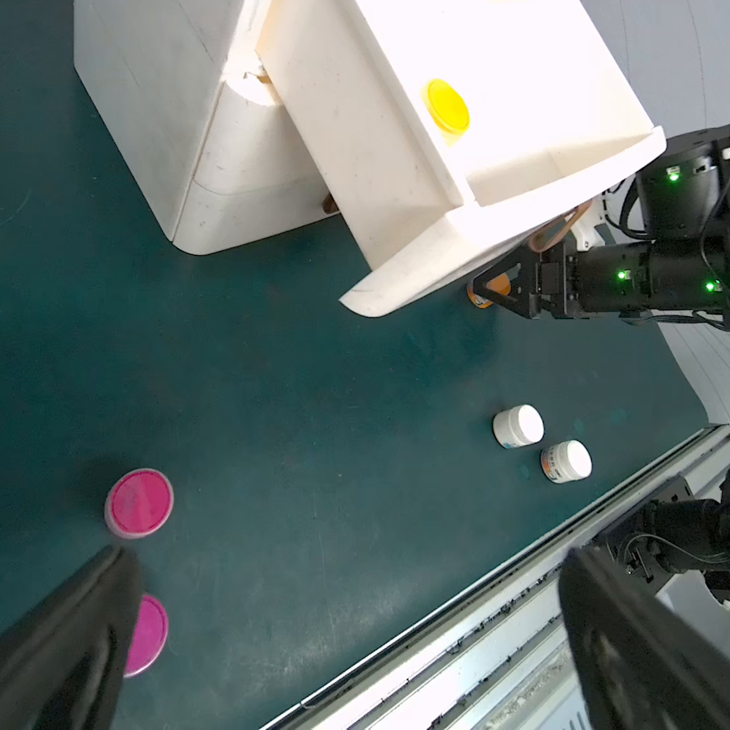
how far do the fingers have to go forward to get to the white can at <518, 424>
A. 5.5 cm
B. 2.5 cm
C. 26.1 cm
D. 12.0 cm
C
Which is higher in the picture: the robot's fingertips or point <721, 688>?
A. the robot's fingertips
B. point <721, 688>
A
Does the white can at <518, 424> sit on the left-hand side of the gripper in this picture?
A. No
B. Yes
A
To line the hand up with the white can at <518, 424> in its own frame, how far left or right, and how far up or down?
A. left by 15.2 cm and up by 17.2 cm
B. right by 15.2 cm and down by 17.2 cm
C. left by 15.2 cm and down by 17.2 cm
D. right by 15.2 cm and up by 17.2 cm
B
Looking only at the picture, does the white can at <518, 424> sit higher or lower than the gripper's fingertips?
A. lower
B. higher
B
